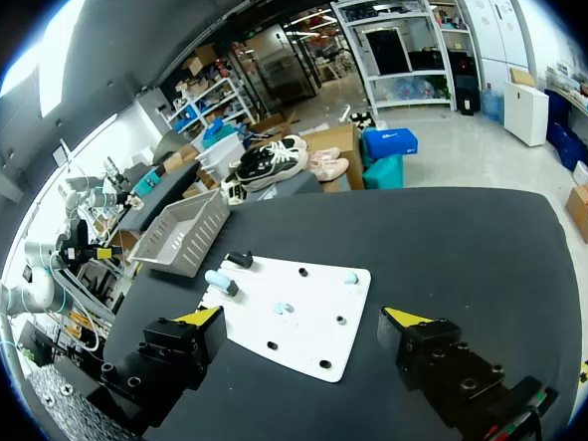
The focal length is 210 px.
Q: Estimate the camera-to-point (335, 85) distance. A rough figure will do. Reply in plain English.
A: 4.8 meters, roughly.
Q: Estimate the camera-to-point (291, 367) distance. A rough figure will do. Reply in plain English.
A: 0.2 meters, roughly.
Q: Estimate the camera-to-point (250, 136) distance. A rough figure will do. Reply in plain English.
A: 2.7 meters, roughly.
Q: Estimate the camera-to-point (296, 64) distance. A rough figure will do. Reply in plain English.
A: 4.1 meters, roughly.
